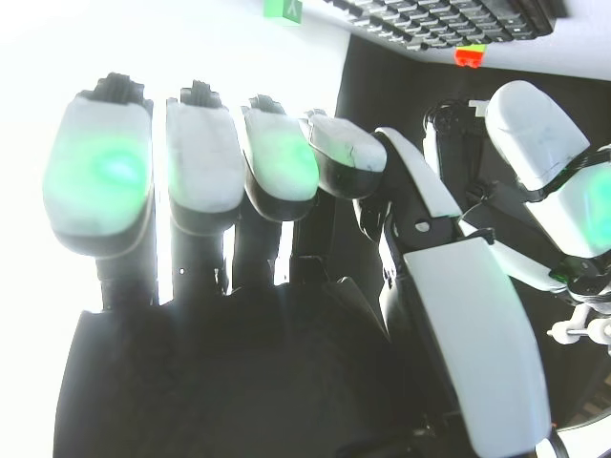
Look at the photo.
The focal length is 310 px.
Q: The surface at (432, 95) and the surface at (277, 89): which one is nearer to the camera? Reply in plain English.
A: Between the surface at (277, 89) and the surface at (432, 95), the nearer to the camera turns out to be the surface at (277, 89).
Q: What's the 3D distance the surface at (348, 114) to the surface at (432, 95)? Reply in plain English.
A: The distance from the surface at (348, 114) to the surface at (432, 95) is 17.5 centimeters.
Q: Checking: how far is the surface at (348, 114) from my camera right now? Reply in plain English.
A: The distance from the camera to the surface at (348, 114) is 52.1 centimeters.
